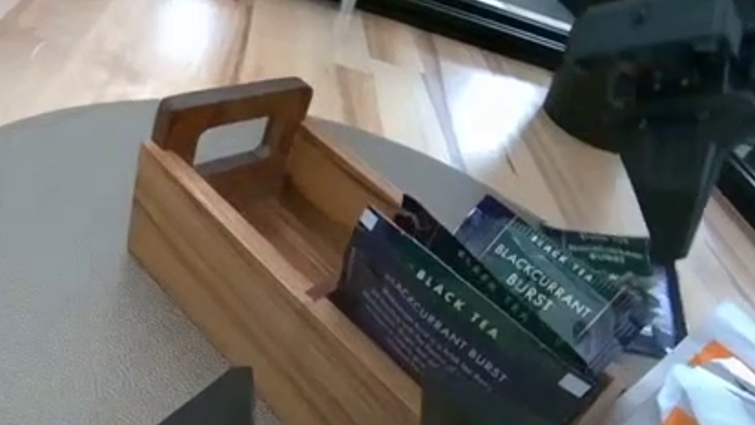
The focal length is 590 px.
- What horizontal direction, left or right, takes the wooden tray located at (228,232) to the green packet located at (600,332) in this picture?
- Right
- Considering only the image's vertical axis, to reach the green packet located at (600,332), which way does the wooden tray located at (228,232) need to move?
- Down
